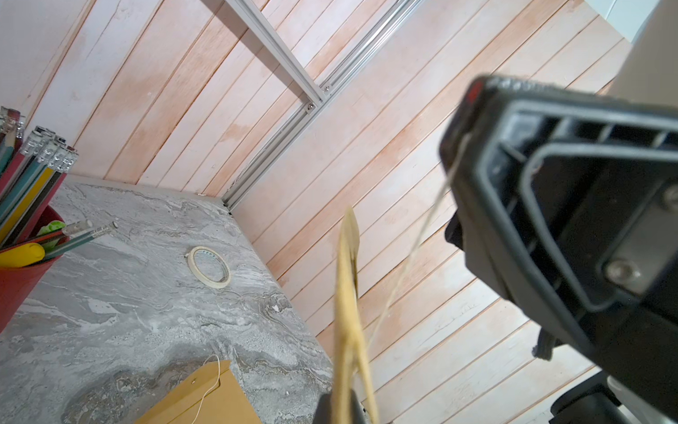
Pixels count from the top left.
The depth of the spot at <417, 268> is 750 millimeters.
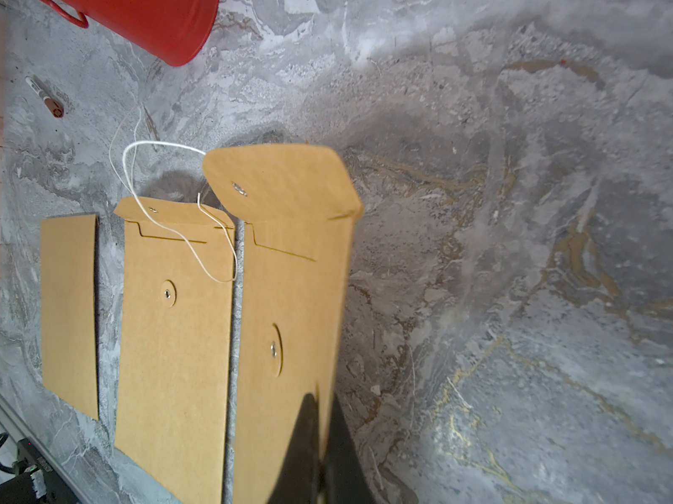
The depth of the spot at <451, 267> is 153 millimeters.
